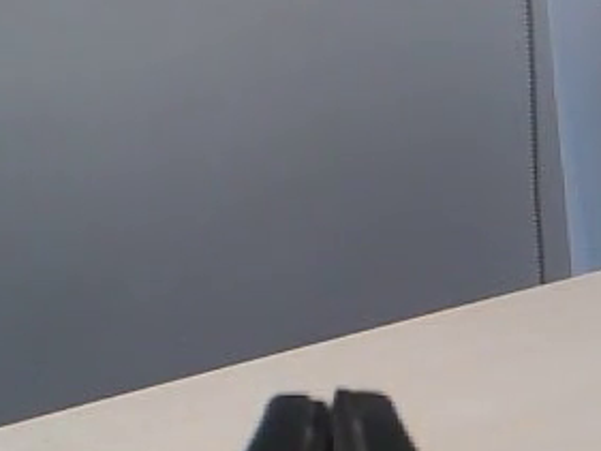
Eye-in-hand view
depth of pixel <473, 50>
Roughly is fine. about 40 inches
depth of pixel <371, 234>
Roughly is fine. about 41 inches
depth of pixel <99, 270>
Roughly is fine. about 38 inches
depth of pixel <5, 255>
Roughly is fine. about 36 inches
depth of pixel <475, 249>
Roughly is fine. about 42 inches
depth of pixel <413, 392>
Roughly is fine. about 26 inches
